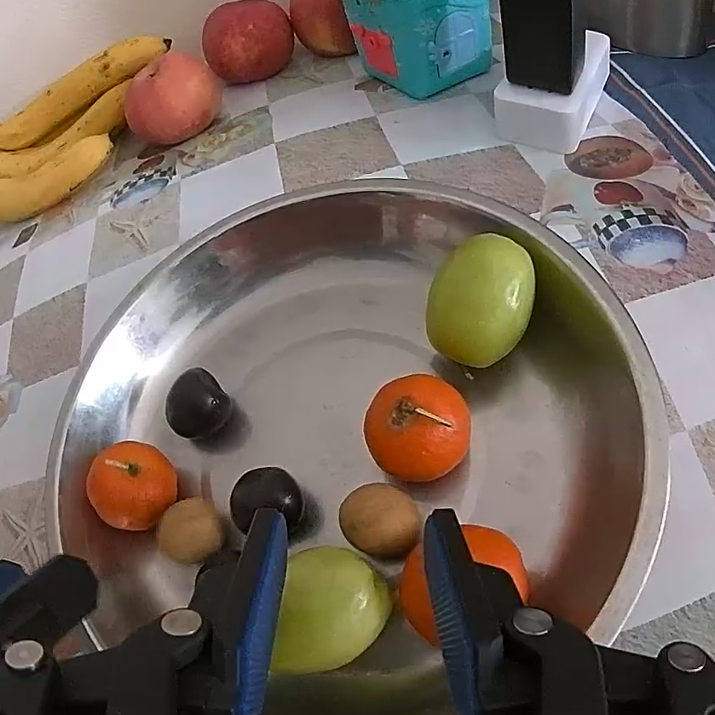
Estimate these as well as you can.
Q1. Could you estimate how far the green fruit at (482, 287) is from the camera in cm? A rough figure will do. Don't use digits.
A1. eighteen centimetres

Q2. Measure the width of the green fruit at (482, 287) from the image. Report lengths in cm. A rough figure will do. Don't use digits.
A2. four centimetres

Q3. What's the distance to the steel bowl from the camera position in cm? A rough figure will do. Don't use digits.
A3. twenty-four centimetres

